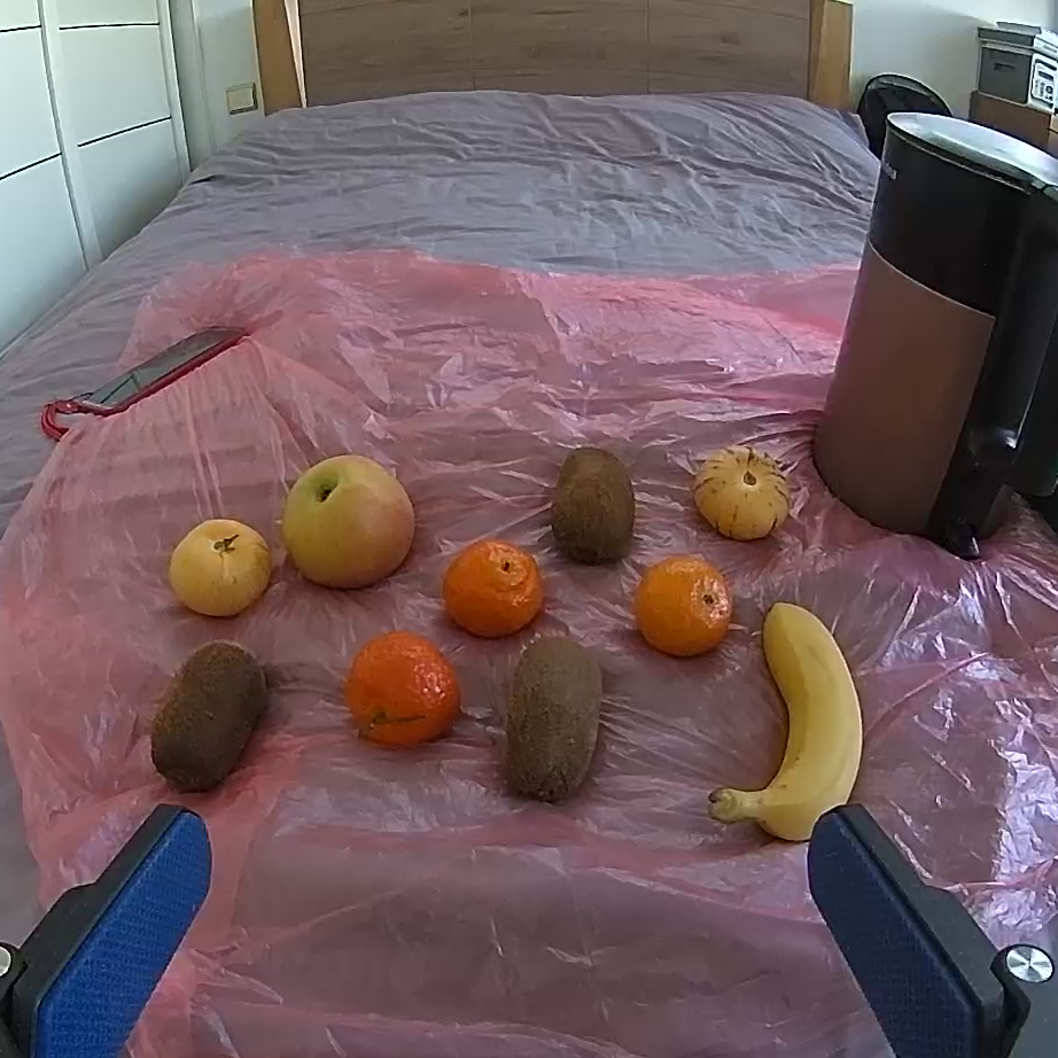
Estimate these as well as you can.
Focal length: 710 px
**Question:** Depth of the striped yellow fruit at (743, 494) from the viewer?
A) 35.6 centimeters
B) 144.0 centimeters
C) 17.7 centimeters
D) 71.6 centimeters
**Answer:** A

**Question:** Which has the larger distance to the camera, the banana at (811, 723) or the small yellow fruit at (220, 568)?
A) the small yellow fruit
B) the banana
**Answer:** A

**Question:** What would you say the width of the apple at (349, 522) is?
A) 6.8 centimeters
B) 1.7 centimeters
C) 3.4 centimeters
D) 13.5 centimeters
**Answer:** A

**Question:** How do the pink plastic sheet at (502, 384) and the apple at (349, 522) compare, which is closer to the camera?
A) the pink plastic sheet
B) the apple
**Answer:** B

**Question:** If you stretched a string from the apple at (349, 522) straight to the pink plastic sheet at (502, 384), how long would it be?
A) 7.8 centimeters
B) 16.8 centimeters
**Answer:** B

